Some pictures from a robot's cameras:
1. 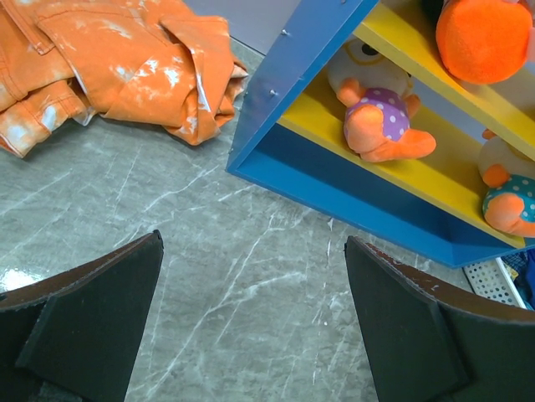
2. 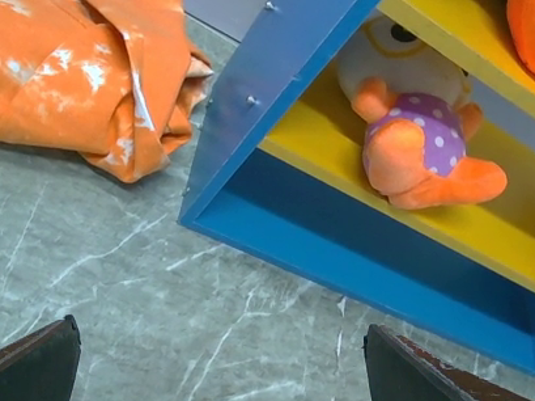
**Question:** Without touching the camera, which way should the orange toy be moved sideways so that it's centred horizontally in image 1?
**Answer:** left

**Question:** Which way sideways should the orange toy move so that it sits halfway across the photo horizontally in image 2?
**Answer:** left

